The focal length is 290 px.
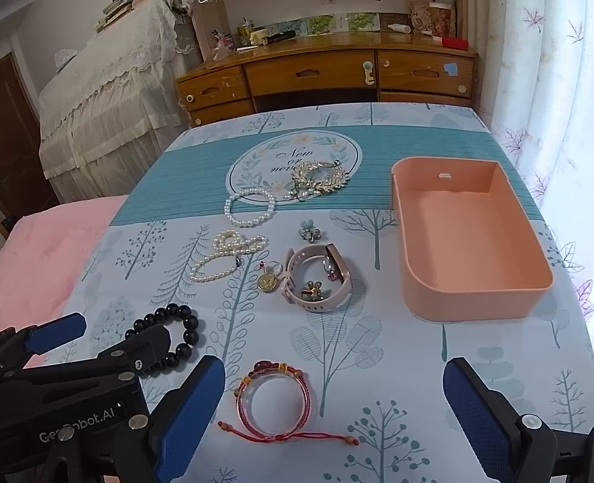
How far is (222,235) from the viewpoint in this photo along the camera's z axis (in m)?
0.339

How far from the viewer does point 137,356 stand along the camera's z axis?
0.401 ft

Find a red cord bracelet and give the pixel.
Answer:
[276, 397]

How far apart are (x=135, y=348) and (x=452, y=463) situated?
212 mm

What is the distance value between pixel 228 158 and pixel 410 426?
469 millimetres

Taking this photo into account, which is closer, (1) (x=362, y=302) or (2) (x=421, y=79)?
(1) (x=362, y=302)

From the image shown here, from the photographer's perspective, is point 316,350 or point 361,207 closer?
point 316,350

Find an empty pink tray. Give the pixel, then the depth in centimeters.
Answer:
(464, 238), 26.5 centimeters

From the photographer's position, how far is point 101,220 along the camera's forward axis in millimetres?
761

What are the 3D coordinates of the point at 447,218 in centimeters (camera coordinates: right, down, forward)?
(16.1, -3.0, 28.7)

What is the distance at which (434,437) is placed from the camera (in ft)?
0.499

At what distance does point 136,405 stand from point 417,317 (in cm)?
21.2

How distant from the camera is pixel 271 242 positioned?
1.041 ft

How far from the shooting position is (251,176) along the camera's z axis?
42.4 cm

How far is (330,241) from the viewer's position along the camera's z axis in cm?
30.0

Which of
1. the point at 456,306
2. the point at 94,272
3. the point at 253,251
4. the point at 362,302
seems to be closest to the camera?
the point at 456,306

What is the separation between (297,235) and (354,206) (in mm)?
74

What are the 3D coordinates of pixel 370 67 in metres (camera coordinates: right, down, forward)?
(0.230, -0.620, 0.866)

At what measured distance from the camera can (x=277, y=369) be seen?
0.214 m
